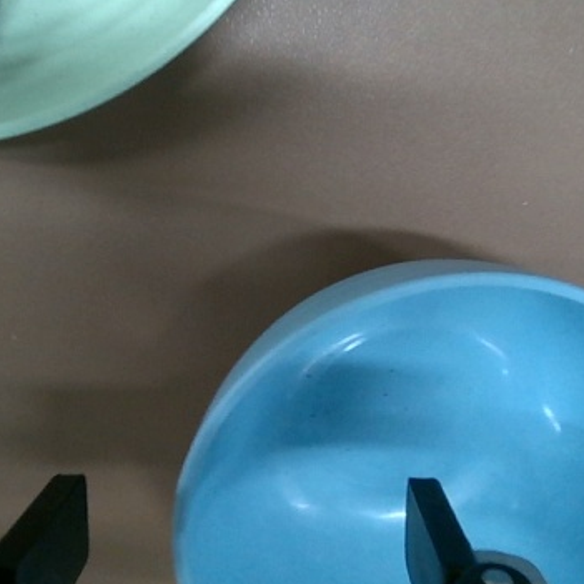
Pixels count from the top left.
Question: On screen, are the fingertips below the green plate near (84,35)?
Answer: yes

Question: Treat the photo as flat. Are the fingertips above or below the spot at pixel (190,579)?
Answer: above

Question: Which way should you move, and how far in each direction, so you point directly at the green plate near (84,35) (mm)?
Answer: 40 mm left / 117 mm up

